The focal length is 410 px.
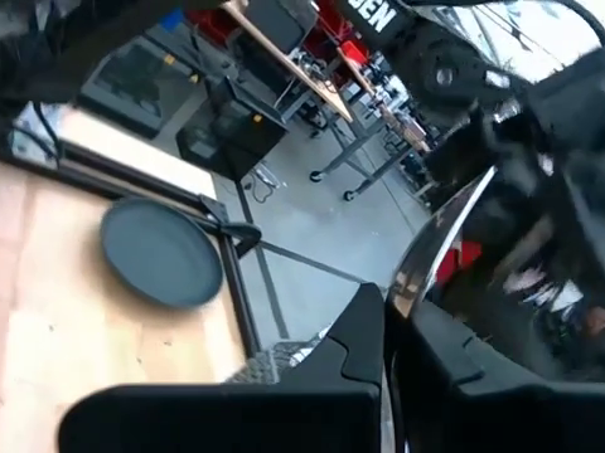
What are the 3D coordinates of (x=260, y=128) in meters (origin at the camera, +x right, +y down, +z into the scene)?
(-0.256, -0.612, 2.580)

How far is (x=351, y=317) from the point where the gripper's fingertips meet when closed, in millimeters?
29

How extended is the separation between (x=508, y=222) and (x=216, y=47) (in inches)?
147.01

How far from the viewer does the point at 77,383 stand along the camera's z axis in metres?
0.44

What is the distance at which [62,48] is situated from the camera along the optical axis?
44.7cm

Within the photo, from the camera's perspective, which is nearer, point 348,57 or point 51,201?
point 51,201

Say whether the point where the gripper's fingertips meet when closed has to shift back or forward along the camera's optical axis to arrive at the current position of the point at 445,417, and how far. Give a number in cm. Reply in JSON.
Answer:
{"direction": "back", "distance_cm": 5.0}

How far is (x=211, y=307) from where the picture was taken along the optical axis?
64.3 cm

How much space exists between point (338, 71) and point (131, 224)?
13.341 ft

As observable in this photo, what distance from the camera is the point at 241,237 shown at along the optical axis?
79.4cm

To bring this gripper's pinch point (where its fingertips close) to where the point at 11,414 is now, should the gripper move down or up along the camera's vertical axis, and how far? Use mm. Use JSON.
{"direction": "down", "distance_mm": 149}

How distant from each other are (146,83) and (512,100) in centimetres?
225.8

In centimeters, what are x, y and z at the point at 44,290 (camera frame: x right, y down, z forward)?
(-28.5, 7.1, 48.0)

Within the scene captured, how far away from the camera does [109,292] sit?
0.53 metres

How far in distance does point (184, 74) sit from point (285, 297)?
1.33m

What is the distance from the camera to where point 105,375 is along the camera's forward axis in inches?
18.19

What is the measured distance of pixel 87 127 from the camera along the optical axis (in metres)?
0.70

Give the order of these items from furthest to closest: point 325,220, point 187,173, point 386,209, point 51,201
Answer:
point 386,209 > point 325,220 > point 187,173 > point 51,201

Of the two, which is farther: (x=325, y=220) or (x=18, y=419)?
(x=325, y=220)

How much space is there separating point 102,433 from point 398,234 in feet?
16.36

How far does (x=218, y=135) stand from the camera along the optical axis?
8.285 ft

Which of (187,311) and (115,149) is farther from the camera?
(115,149)

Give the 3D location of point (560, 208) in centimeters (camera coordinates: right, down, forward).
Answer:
(13.6, -1.0, 20.0)

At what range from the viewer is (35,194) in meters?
0.55

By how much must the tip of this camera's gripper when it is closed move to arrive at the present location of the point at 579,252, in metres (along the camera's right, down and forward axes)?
(0.113, -0.006, 0.076)

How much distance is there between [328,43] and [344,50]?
18.6cm

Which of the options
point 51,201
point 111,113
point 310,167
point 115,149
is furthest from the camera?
point 310,167
